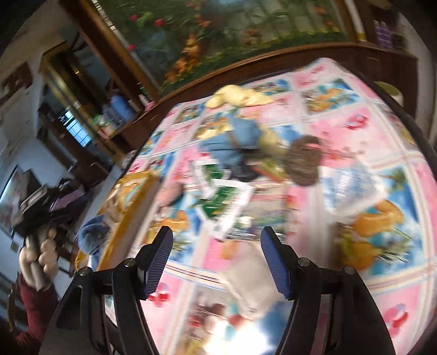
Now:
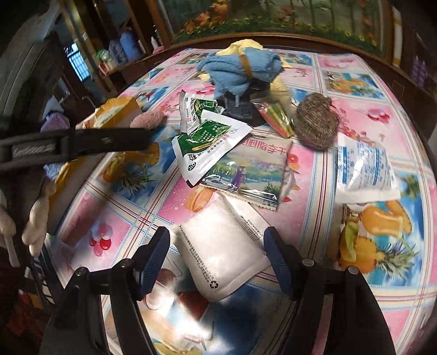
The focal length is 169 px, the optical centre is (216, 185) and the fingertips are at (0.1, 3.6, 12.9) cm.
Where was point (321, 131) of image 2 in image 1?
[306, 172]
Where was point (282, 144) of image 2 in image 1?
[279, 191]
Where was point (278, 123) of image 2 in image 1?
[272, 173]
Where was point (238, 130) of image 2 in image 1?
[244, 191]
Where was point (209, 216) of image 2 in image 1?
[240, 262]
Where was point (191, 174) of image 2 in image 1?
[219, 233]
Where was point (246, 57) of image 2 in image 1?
[232, 134]
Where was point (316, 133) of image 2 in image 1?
[303, 175]
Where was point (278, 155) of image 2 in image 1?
[277, 202]
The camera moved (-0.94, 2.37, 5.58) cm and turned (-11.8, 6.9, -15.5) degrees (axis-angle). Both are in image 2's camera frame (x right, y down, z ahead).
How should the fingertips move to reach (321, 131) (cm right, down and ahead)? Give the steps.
Same point in image 1: (306, 172)
Lens distortion: too large to triangulate
Depth by eye ≈ 12.9 cm
Right of the camera ≈ 9.7 cm
Down from the camera ≈ -5.1 cm
From the fingertips = (right, down, depth) − fingertips = (9.7, -5.1, 12.9) − (0.1, 3.6, 12.9) = (9.6, -8.7, 0.0) cm
Would closing now pinch that exact spot? no
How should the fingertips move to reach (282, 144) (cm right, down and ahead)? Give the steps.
Same point in image 1: (279, 191)
Lens distortion: too large to triangulate
Depth by eye ≈ 15.4 cm
Right of the camera ≈ 6.5 cm
Down from the camera ≈ -4.0 cm
From the fingertips = (right, down, depth) − fingertips = (6.5, -4.0, 15.4) − (0.1, 3.6, 12.9) = (6.4, -7.6, 2.5) cm
Would closing now pinch that exact spot? no
